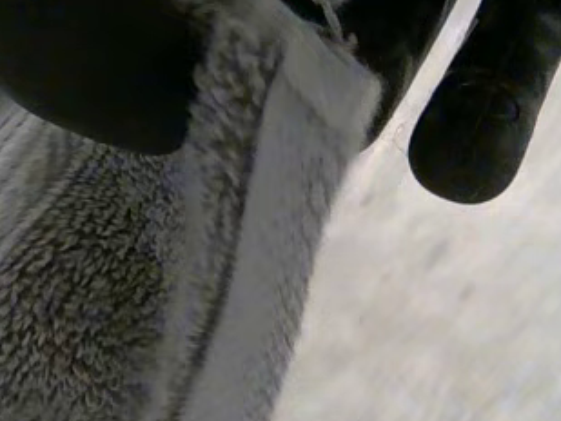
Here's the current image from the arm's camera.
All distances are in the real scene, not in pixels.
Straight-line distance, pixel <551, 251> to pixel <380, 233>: 149 mm.
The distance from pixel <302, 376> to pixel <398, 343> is 85 mm.
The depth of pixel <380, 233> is 667 mm.
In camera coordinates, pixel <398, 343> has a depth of 607 mm.
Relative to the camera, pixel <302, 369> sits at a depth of 603 mm.
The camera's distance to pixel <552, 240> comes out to 651 mm.
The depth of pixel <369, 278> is 642 mm.
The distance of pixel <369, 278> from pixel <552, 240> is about 167 mm.
